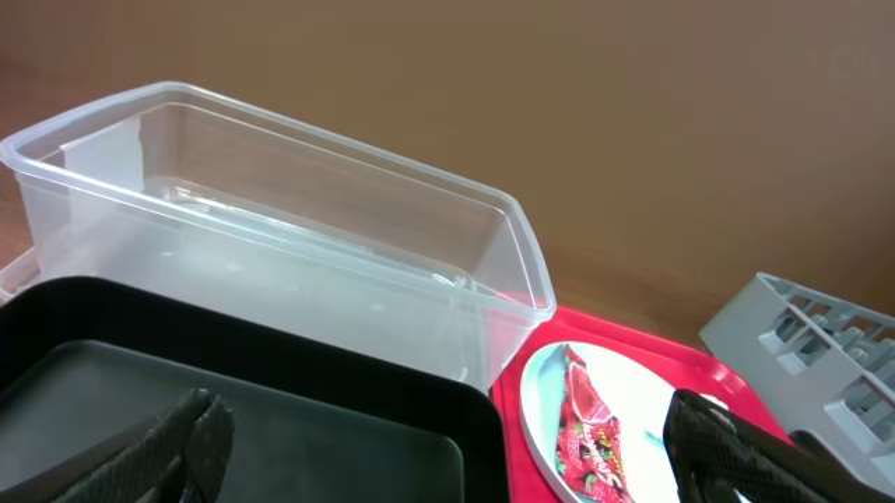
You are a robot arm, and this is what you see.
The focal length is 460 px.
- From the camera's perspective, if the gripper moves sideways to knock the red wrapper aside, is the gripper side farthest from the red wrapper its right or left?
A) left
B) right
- A) left
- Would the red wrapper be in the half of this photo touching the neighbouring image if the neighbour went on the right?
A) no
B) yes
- B) yes
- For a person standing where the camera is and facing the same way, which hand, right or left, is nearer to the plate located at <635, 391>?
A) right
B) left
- A) right
